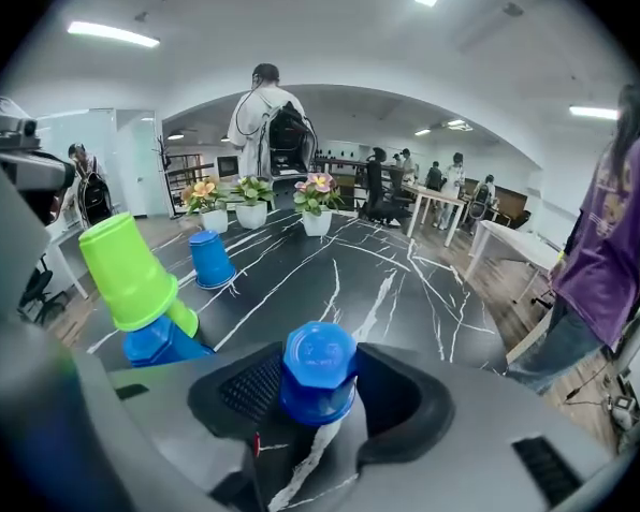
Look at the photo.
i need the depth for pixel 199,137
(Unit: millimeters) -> 3458
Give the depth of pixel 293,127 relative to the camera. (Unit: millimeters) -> 828
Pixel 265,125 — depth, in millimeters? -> 759
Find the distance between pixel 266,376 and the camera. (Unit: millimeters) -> 84
